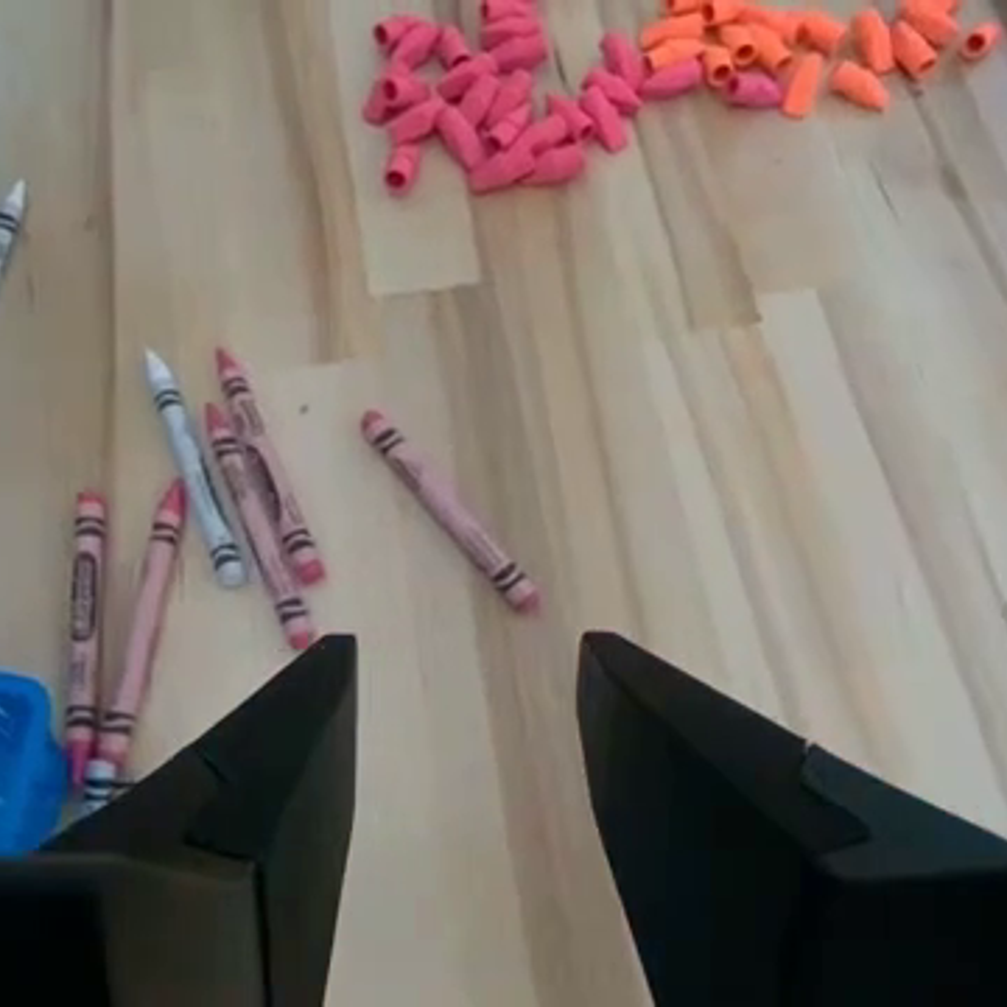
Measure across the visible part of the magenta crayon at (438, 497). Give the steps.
Actual size ~ 8.5 cm
Opposite edges: (367, 413), (533, 609)
Size in the image = sqrt((533 - 367)**2 + (609 - 413)**2) = 257 px
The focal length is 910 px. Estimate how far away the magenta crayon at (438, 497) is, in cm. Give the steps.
Distance from the camera = focal length * actual size / size in the image = 910 * 8.5 / 257 = 30.1 cm
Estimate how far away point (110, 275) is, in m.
0.337
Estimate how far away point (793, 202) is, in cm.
34.5
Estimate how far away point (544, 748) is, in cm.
27.0
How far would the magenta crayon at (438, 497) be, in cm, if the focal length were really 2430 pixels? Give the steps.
Distance from the camera = focal length * actual size / size in the image = 2430 * 8.5 / 257 = 80.4 cm
